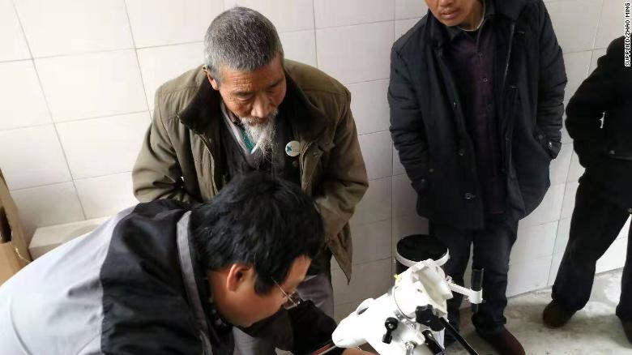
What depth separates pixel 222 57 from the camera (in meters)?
1.21

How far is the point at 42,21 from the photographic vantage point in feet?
4.91

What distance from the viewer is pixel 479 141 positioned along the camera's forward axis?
5.85 ft

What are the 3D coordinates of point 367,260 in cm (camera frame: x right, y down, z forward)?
(27, 44, 231)

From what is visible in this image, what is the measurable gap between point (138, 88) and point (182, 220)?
0.94 meters

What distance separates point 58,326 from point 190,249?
263mm

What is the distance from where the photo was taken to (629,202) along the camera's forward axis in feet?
6.24

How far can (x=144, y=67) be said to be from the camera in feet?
5.38

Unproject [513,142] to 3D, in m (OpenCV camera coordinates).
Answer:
(0.81, -0.14, 1.80)

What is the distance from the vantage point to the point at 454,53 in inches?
66.3

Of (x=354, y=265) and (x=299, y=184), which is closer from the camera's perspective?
(x=299, y=184)

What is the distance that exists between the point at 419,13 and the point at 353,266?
4.13 feet

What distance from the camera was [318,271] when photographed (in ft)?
5.34

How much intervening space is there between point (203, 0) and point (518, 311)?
2297 millimetres

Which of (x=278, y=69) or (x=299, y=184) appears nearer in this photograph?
(x=278, y=69)

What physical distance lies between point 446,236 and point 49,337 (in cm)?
162

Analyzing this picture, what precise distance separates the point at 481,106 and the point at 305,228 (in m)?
1.12

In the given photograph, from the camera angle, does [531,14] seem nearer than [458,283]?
Yes

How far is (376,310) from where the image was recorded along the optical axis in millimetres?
1015

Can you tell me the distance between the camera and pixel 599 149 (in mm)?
1925

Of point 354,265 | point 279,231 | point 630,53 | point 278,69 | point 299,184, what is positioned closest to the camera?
point 279,231

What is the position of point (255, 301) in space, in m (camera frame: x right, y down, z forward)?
(-0.13, 0.27, 0.94)

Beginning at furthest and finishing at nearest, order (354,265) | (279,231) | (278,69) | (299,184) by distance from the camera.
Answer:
(354,265)
(299,184)
(278,69)
(279,231)
